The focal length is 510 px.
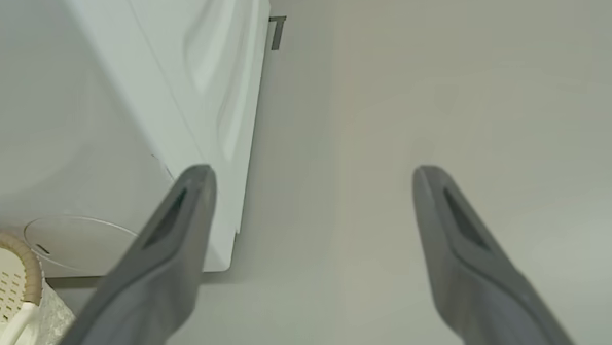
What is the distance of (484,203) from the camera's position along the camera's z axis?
514 mm

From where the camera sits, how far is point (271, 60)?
2.402 ft

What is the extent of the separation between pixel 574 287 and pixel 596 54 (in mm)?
340

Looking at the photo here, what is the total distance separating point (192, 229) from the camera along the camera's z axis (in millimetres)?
92

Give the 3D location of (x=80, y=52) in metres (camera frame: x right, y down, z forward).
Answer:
(-0.123, -0.065, 0.267)

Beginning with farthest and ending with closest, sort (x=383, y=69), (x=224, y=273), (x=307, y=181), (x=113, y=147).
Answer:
(x=383, y=69) > (x=307, y=181) > (x=224, y=273) > (x=113, y=147)

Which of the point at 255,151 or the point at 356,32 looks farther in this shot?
the point at 356,32

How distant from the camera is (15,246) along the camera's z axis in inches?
14.40

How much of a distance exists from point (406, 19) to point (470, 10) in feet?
0.30

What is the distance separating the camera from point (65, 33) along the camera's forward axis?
0.845 feet

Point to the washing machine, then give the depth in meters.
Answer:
(46, 22), 0.252 meters

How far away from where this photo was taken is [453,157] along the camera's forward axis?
22.12 inches

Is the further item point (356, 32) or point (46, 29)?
point (356, 32)

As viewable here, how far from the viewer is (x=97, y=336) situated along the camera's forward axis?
6.9 centimetres

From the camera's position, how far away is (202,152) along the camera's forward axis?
41.6 centimetres

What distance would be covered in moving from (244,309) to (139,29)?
27.4 centimetres

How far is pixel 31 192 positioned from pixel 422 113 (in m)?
0.43

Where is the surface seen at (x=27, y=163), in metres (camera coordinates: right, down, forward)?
(-0.193, -0.007, 0.337)
